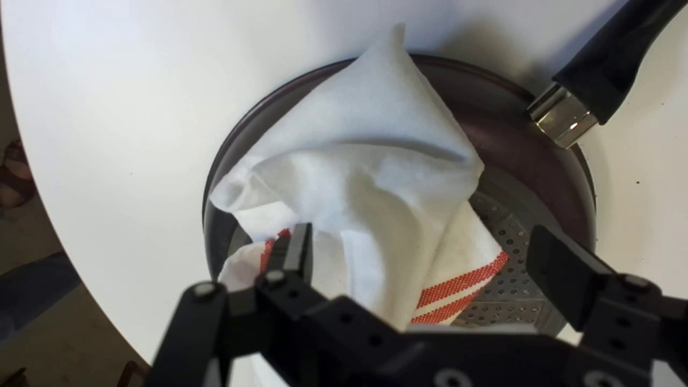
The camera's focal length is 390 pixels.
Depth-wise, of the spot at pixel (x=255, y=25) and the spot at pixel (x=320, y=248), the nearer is the spot at pixel (x=320, y=248).
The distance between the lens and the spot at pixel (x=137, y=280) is 37.2 centimeters.
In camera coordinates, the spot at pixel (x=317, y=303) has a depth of 10.1 centimeters.
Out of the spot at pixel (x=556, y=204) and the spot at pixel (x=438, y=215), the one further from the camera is the spot at pixel (x=556, y=204).
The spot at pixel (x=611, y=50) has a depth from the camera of 21.7 centimeters.
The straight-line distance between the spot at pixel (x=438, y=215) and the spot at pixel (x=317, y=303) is 10.7 centimeters.
